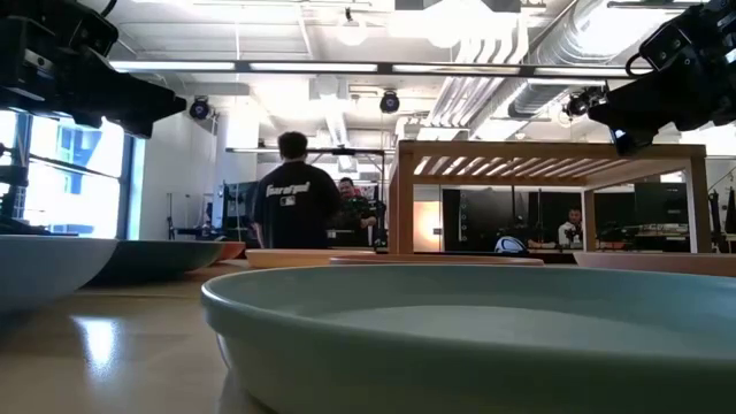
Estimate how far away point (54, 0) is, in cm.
34.7
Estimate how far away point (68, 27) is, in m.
0.347
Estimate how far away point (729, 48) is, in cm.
36.2
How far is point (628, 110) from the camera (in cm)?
38.7
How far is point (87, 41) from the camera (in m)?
0.372
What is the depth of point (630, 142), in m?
0.454
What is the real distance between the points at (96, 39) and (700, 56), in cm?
57.5
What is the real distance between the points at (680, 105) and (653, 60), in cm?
10.0
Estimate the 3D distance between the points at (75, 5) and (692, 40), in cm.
59.1
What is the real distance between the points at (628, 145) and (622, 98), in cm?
13.1
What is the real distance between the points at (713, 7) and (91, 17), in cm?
59.5
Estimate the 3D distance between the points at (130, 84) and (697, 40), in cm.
54.4
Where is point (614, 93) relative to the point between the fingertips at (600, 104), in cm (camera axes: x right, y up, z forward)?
0.4, 0.6, -1.4
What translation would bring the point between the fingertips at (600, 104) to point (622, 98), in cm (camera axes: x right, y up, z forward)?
1.0, 0.1, -1.7
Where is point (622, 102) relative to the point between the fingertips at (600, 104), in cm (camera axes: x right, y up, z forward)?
1.0, -0.4, -1.7
